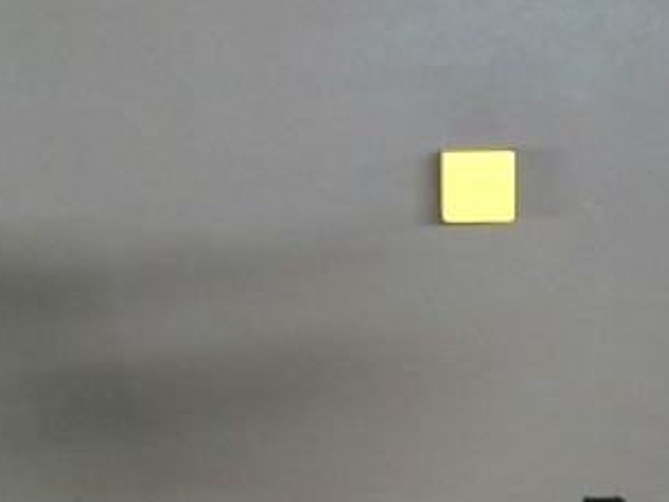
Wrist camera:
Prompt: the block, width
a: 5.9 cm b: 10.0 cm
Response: a

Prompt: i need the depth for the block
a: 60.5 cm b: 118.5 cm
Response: a

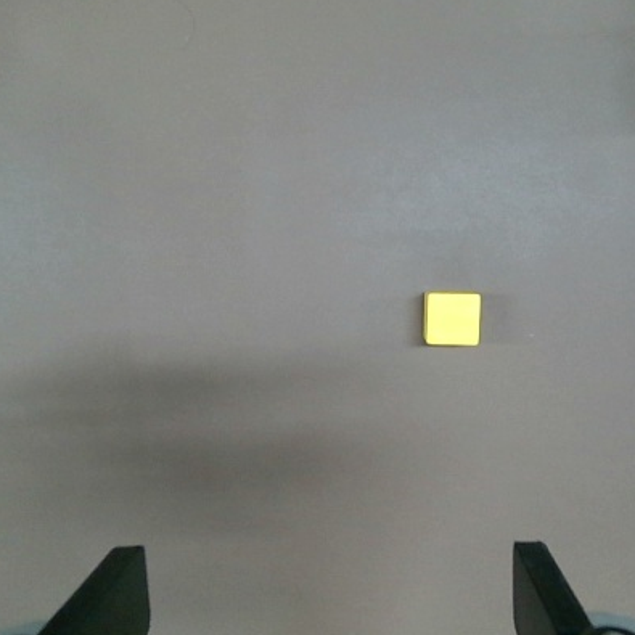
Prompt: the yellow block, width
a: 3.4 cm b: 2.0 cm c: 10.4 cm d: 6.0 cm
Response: d

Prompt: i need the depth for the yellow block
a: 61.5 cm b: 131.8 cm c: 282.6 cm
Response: a

